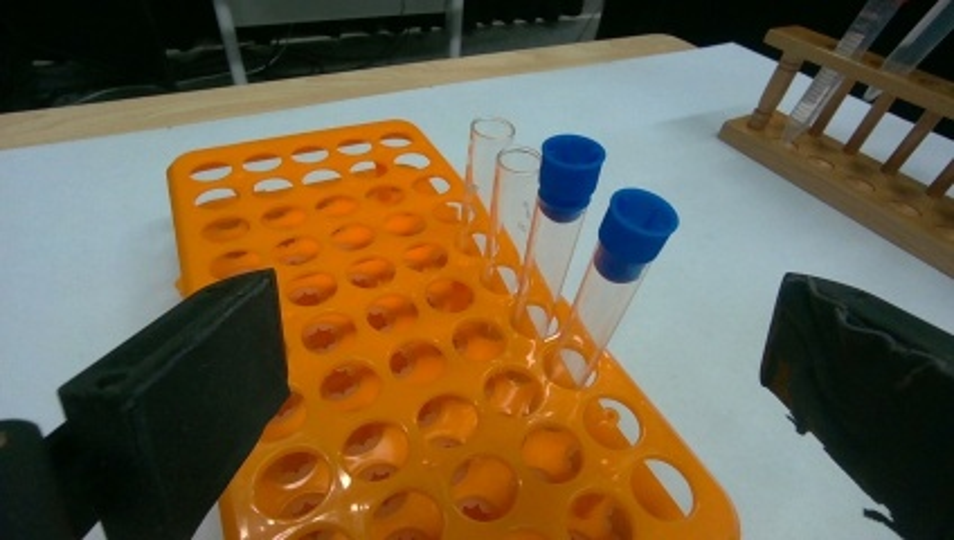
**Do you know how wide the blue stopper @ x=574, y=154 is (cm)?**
1.4 centimetres.

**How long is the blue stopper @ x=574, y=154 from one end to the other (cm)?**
2.3 centimetres.

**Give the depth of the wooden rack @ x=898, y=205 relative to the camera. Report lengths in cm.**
32.3 centimetres.

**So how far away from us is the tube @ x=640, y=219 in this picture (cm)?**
11.4 centimetres.

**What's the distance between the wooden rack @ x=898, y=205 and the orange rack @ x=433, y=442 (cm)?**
35.7 centimetres.

